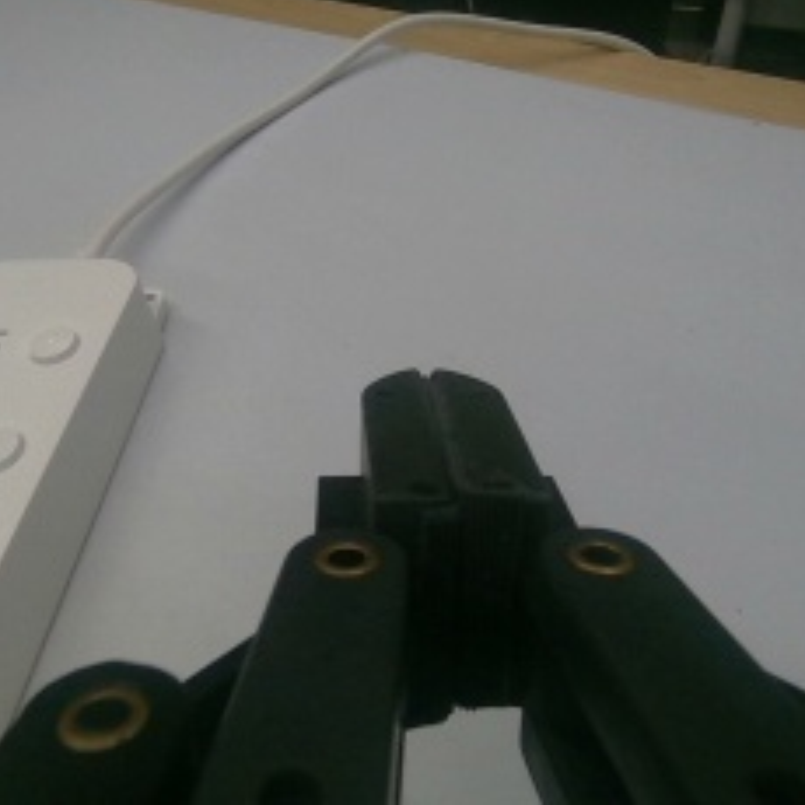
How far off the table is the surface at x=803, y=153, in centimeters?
0.0 cm
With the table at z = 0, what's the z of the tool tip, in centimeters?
9.7 cm
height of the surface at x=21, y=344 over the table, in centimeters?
3.0 cm
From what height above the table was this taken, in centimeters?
18.1 cm
